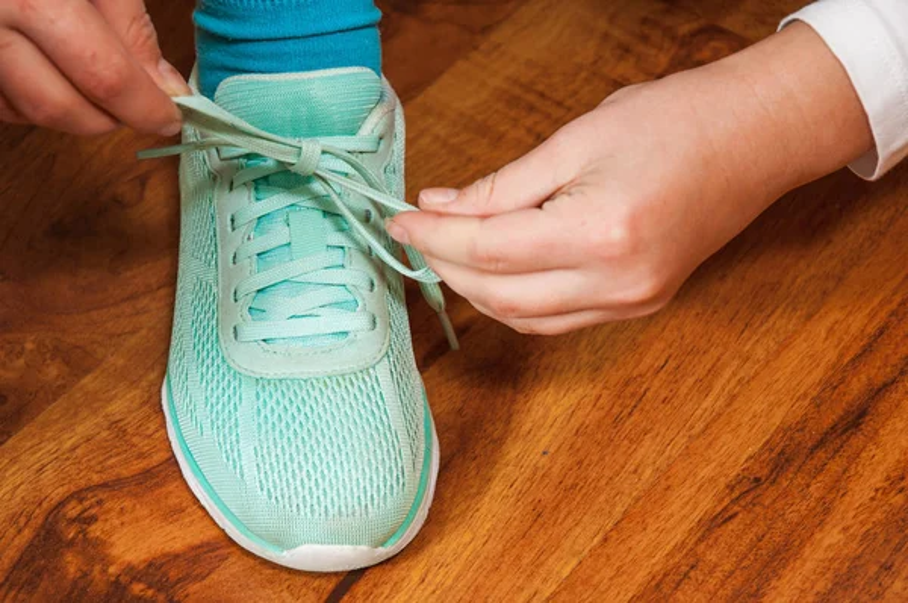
camera range to the mint green sneaker at (300, 323) (cm) ... 60.9
breadth of the mint green sneaker at (300, 323) (cm) ... 10.1
